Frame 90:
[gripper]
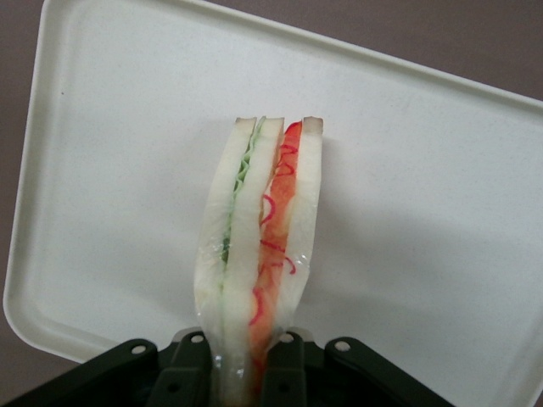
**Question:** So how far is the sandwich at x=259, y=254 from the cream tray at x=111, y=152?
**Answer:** 6.3 in

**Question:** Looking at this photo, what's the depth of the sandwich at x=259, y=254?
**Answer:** 4.7 in

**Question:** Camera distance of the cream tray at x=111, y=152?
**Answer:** 8.9 in

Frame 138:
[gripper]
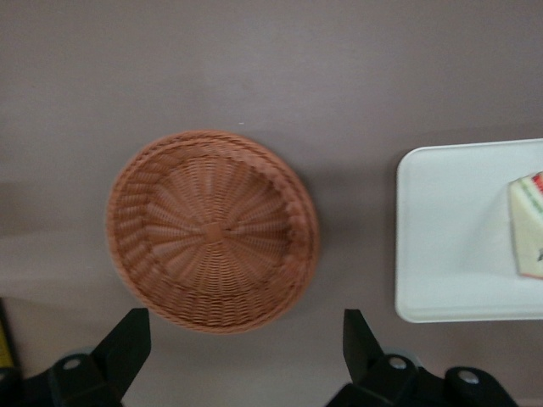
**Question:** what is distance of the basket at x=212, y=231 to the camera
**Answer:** 19.2 in

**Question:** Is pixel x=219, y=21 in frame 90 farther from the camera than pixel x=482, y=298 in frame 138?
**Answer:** no

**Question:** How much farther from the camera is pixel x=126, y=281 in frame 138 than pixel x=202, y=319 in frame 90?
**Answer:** 14.1 in

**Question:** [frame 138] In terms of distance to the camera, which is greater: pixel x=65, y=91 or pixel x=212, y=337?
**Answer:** pixel x=212, y=337

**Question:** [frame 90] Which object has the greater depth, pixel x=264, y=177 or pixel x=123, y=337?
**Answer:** pixel x=123, y=337

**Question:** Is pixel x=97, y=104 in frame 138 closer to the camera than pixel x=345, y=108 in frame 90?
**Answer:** no

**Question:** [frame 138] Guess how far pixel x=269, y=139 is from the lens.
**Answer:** 18.0 in

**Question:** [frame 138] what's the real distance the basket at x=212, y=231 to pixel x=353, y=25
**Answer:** 13.2 in

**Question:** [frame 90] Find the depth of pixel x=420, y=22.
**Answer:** 7.6 in

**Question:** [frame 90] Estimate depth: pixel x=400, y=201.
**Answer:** 8.3 in

